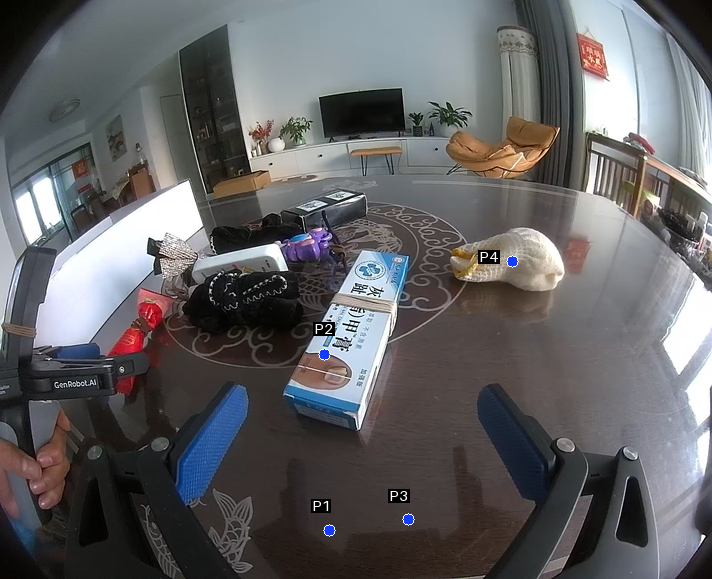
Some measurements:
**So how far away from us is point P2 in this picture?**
0.153 m

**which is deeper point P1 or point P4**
point P4

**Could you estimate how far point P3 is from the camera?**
0.102 m

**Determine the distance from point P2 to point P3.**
0.102 m

